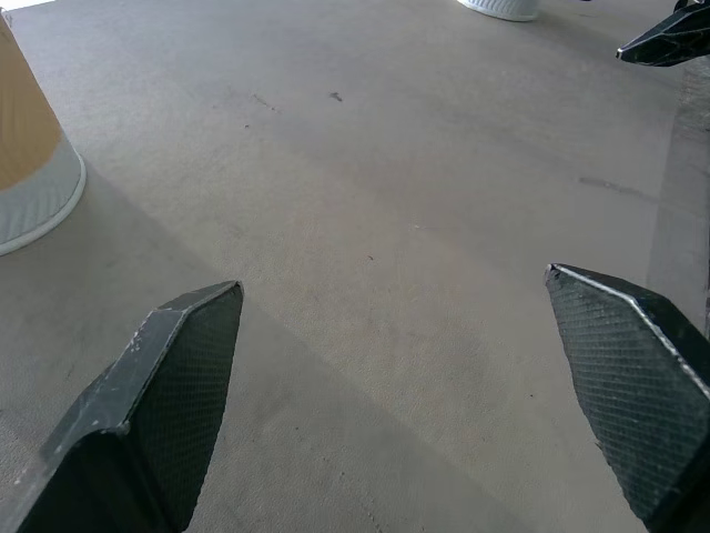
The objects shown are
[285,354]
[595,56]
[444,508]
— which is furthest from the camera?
[595,56]

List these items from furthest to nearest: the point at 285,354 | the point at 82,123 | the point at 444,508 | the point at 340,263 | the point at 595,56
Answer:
the point at 595,56 → the point at 82,123 → the point at 340,263 → the point at 285,354 → the point at 444,508

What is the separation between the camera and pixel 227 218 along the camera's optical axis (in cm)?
15.0

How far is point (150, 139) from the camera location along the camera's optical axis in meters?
0.173

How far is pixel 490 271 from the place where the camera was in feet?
0.496

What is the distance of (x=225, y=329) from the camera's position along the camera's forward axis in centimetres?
9.2

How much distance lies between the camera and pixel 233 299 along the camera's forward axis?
97 millimetres

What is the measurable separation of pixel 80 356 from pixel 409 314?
0.090m

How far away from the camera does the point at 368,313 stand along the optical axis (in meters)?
0.134

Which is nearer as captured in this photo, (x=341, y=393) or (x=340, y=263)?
(x=341, y=393)

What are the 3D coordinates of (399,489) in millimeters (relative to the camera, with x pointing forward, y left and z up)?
(102, -11, -52)

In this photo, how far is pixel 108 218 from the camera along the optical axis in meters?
0.142

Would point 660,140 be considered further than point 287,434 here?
Yes

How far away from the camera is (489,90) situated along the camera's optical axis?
24.7cm

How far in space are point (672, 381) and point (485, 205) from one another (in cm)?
12.0

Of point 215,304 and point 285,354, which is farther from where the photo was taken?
point 285,354

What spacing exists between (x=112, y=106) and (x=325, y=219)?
10.9 cm

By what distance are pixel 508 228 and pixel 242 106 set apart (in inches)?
4.97

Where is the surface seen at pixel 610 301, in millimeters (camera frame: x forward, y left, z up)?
(77, -45, -6)

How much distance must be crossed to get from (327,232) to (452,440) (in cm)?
7.7

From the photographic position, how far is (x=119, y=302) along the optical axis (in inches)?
4.78

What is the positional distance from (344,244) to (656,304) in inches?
3.78

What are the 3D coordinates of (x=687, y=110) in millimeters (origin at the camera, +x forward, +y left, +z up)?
(273, -208, 99)
